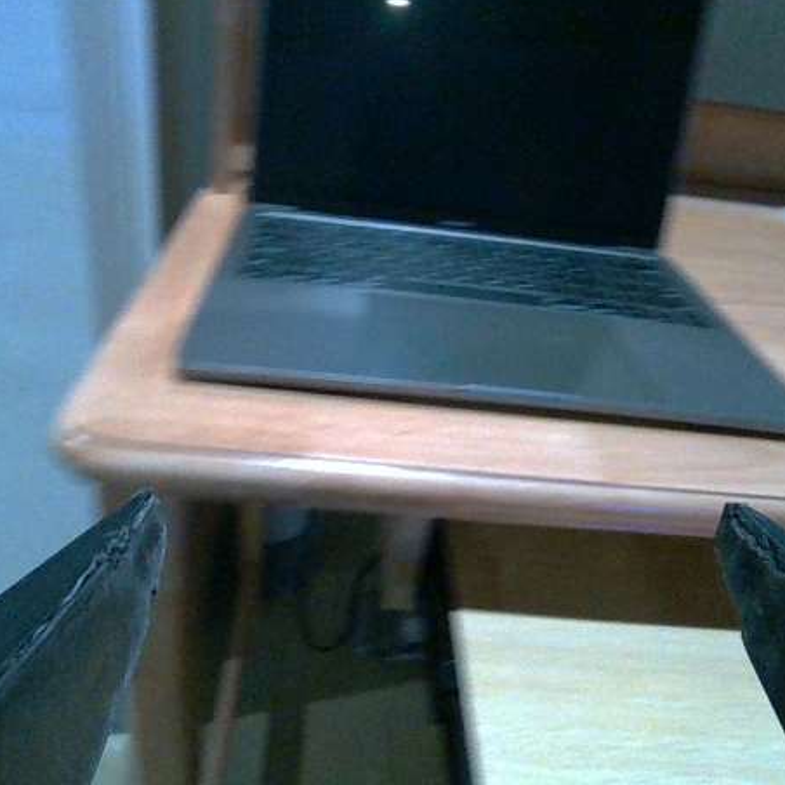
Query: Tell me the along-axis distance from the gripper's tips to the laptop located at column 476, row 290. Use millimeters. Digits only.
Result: 298
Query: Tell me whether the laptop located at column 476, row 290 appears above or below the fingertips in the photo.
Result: above
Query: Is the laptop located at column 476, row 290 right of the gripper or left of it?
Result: right
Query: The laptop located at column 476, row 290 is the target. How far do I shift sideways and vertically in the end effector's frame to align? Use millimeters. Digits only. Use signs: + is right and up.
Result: (48, -89)
